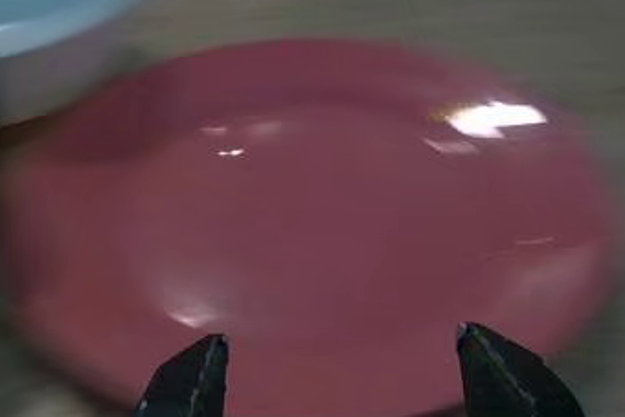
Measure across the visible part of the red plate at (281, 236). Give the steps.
True size ≈ 20.1 cm
Endpoints: (2, 236), (616, 236)
Size in pixels = 616 - 2 = 614 px
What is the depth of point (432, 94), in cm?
31.7
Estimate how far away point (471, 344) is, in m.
0.103
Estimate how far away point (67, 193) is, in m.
0.268
